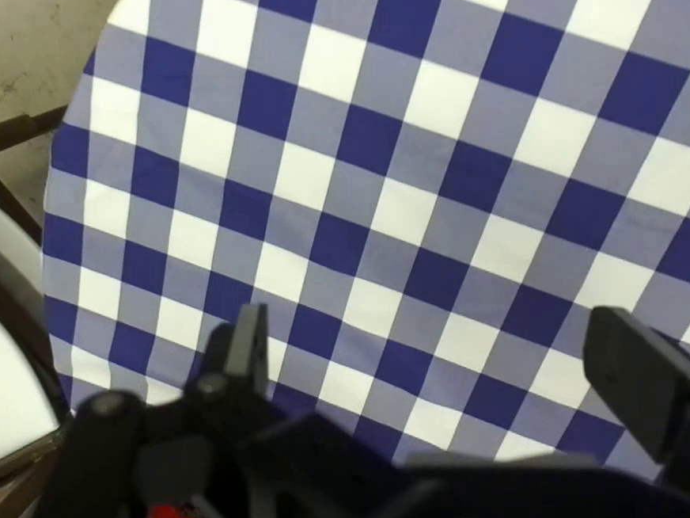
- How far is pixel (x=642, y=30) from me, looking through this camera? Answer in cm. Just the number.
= 36.6
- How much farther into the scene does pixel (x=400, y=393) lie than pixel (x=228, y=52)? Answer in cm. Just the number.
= 8.4
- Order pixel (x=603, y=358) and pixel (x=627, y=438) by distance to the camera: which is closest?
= pixel (x=603, y=358)
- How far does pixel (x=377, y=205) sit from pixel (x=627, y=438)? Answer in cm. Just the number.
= 27.8
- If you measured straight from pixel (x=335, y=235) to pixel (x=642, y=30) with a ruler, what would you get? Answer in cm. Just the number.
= 24.2
